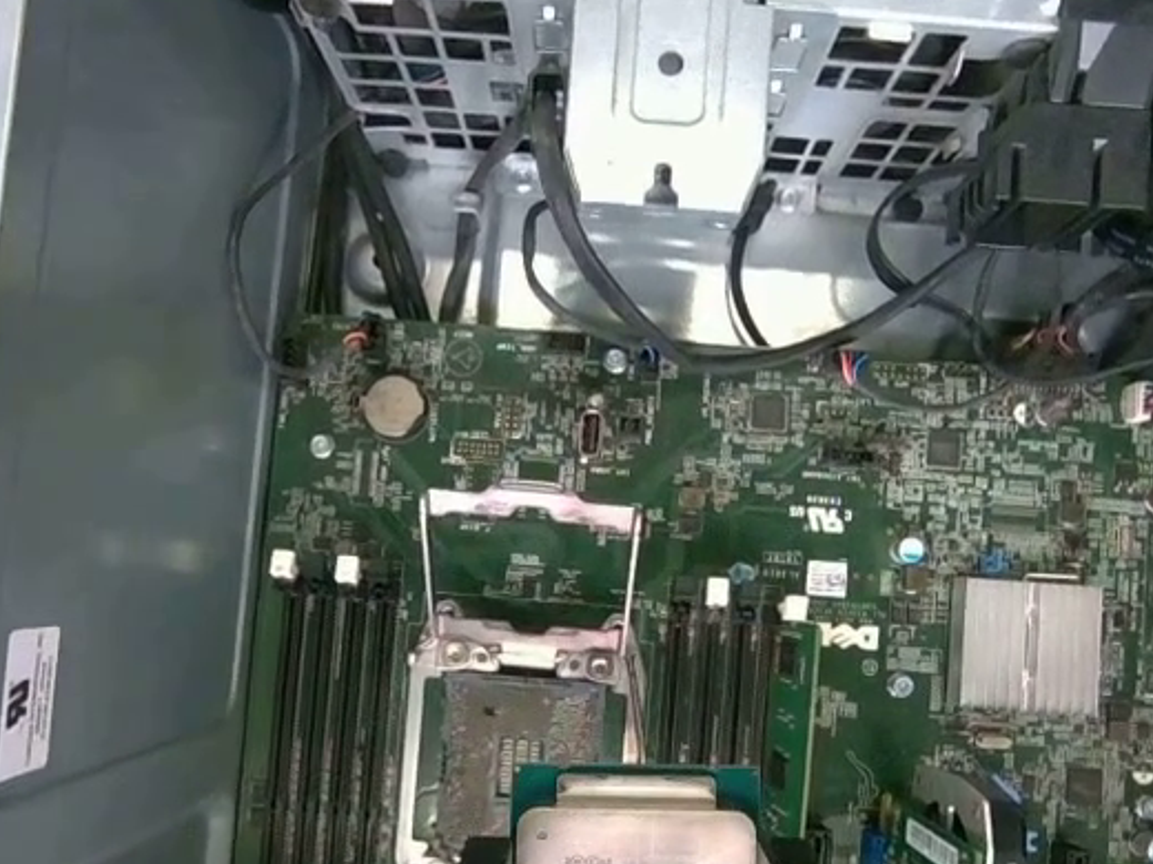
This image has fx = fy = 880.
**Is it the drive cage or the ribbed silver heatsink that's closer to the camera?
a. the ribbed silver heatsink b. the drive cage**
b

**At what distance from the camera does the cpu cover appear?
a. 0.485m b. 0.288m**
b

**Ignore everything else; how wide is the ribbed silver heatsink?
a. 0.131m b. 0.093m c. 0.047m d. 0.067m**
c

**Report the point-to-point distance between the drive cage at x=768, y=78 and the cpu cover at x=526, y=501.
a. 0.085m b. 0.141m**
b

